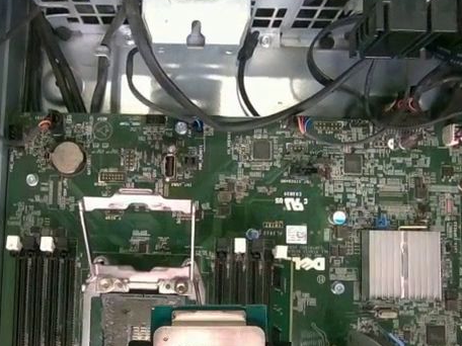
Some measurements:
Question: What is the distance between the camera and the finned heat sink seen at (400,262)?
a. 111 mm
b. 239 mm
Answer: b

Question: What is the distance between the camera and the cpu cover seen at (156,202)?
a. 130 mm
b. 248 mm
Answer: b

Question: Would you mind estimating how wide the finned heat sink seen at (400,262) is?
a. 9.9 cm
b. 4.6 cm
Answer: b

